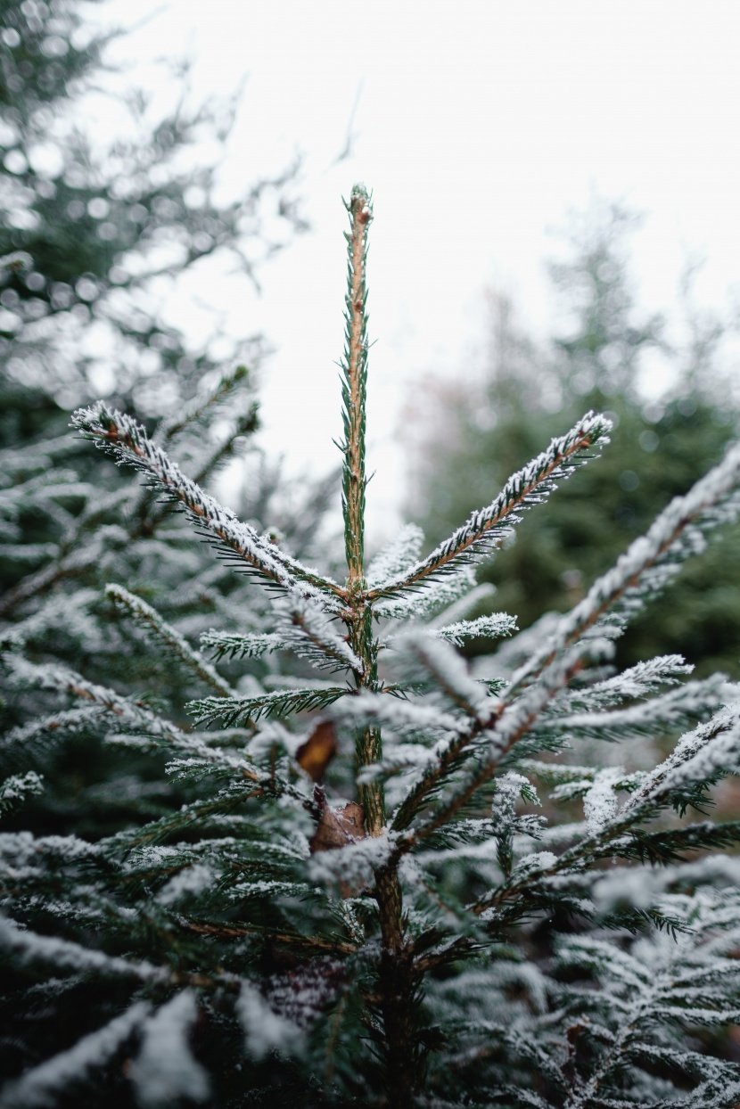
Distance (pixel x=720, y=506, the conifer branch at x=354, y=389): 0.226 m
distance from camera to the conifer branch at x=354, y=389: 0.390 m
measured distance pixel x=673, y=536 to pixel x=634, y=833: 0.165 m
